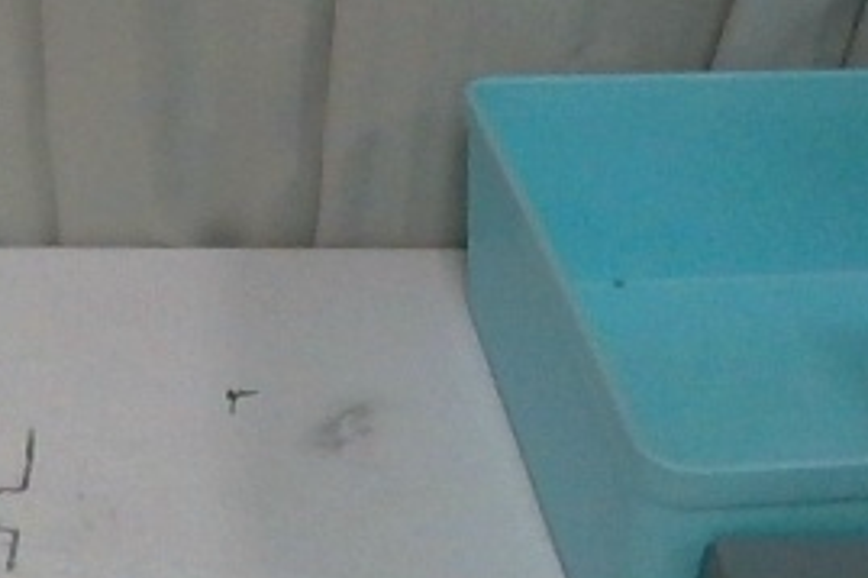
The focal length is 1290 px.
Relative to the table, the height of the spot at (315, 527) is 0.0 inches.
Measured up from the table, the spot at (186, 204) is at 0.9 inches.
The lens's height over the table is 13.1 inches.
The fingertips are 10.3 inches off the table.
